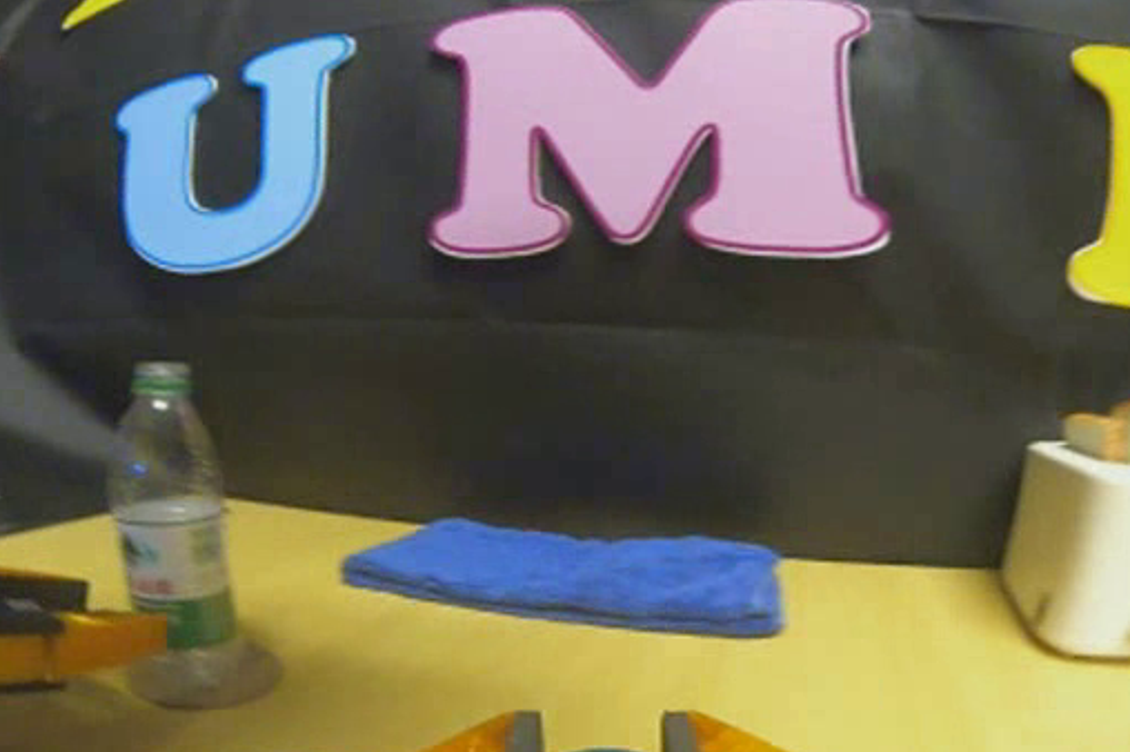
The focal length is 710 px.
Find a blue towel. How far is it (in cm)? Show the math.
Location: (668, 584)
Endpoints: (351, 556), (779, 592)
Apparent size = sqrt((779 - 351)^2 + (592 - 556)^2) = 430 px
Real size ≈ 33.8 cm
Distance = focal length * real size / apparent size = 710 * 33.8 / 430 = 55.8 cm
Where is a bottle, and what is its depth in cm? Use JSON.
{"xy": [212, 673], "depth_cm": 34.3}
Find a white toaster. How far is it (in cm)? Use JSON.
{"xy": [1122, 528], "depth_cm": 35.0}
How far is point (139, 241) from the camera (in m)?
0.666
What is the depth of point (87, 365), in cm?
73.8
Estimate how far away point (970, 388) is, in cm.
53.2
